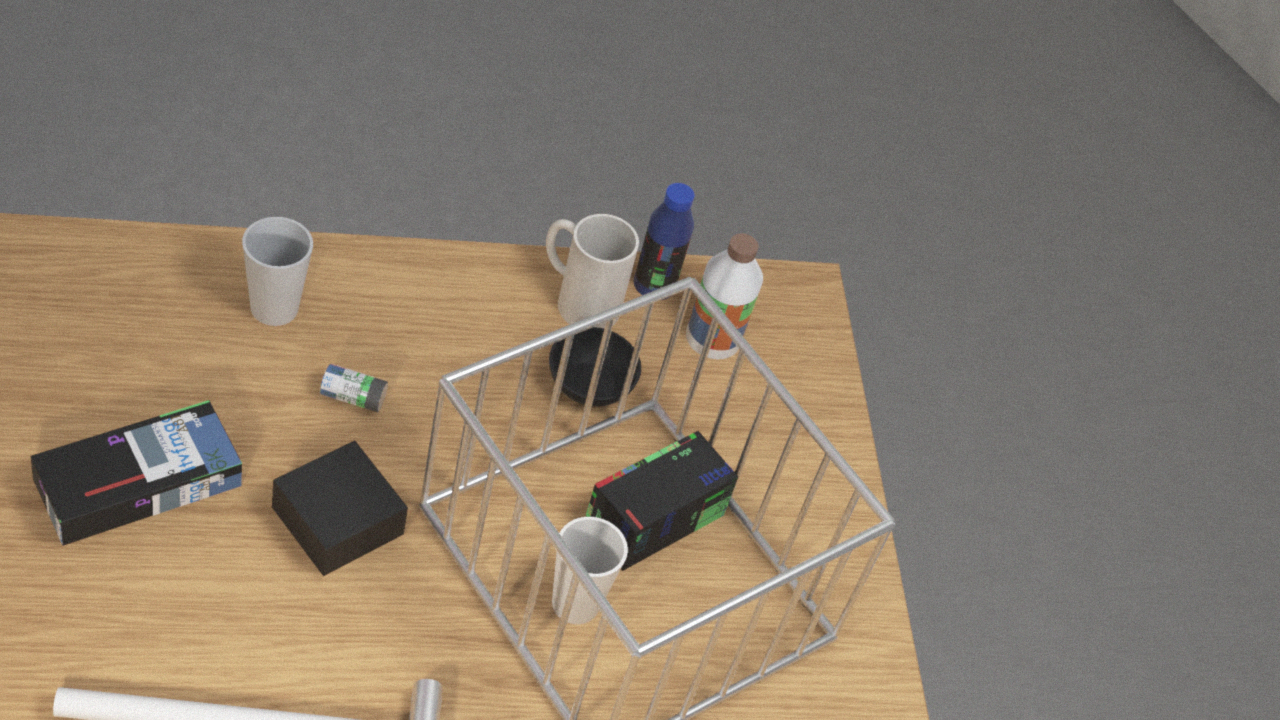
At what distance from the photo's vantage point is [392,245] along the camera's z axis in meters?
2.070

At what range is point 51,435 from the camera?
72.32 inches

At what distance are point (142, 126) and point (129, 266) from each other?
1455 millimetres

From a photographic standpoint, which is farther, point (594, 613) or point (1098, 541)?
point (1098, 541)

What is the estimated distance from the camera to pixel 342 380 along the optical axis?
190.3cm

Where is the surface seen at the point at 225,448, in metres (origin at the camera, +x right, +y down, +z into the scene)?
(-0.397, 0.085, 1.816)

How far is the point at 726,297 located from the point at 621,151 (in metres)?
1.606

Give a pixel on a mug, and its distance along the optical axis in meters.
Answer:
[593, 265], 1.965 meters

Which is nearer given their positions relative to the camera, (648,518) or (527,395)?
(648,518)

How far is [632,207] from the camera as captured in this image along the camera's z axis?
3.456 metres

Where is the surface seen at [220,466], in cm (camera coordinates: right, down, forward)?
(-39.9, 10.1, 180.2)

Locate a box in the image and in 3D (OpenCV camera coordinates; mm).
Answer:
(136,472), at (-473, 106, 1781)

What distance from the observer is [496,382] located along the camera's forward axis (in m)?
1.977

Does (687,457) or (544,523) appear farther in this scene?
(687,457)

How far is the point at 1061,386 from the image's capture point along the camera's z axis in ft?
11.060

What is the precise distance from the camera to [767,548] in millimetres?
1893

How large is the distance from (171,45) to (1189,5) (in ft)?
7.072

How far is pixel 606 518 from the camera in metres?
1.841

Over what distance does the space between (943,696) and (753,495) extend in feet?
3.614
